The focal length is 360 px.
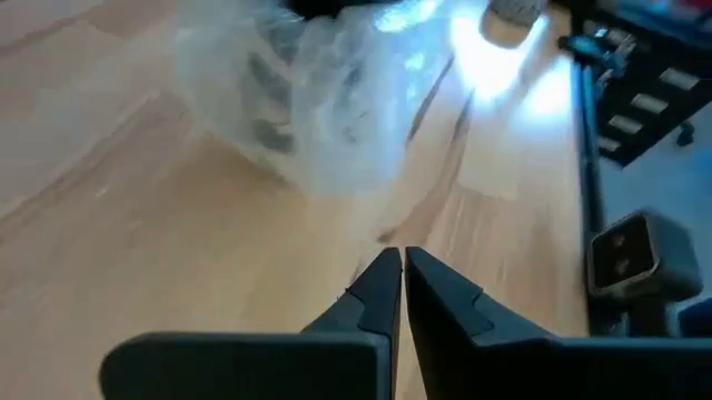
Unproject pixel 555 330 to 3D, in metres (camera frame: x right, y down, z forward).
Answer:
(0.125, 0.080, 0.227)

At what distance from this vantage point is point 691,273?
0.608 ft

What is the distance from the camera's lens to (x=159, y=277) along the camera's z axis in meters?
0.184

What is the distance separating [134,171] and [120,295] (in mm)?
78

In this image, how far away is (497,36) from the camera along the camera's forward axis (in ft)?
1.418

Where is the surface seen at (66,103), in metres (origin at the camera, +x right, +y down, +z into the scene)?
(-0.187, -0.064, 0.227)

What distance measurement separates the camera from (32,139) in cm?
20.7

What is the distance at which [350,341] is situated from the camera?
3.6cm

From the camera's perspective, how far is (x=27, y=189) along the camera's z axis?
19.0 cm

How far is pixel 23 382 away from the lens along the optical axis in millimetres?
146

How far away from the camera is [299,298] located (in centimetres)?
19.9

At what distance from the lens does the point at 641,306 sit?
0.638ft

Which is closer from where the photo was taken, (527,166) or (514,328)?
(514,328)

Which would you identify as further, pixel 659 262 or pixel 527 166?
pixel 527 166

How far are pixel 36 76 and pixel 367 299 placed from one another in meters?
0.286

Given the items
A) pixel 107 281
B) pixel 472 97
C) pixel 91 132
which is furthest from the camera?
pixel 472 97

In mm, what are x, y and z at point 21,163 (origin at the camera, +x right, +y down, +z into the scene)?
(-187, -22, 198)

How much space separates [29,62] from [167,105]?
0.089 m

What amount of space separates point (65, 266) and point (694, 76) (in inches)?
27.28

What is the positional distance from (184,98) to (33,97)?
8.6cm

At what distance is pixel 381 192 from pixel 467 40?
259mm

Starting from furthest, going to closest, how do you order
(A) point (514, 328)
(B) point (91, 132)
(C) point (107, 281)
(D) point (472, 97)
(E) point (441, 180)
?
(D) point (472, 97), (E) point (441, 180), (B) point (91, 132), (C) point (107, 281), (A) point (514, 328)
